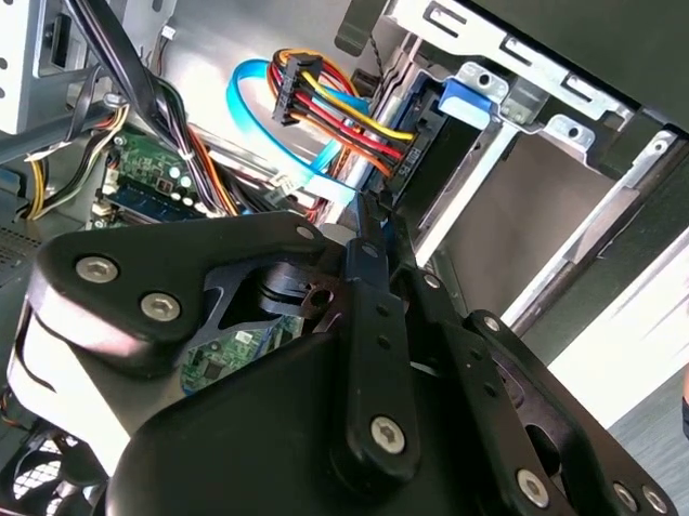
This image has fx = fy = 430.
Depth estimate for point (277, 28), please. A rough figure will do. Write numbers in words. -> two hundred seventy-four millimetres
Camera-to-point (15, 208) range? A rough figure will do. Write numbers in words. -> three hundred twenty-three millimetres
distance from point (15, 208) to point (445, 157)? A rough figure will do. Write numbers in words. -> three hundred thirty-three millimetres
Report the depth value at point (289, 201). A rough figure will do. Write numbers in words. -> two hundred eighty-seven millimetres
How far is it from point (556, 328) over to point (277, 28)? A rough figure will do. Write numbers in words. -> two hundred forty-two millimetres
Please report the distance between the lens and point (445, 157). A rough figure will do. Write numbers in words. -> one hundred fifty-seven millimetres
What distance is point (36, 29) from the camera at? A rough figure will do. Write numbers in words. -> one hundred thirty-seven millimetres
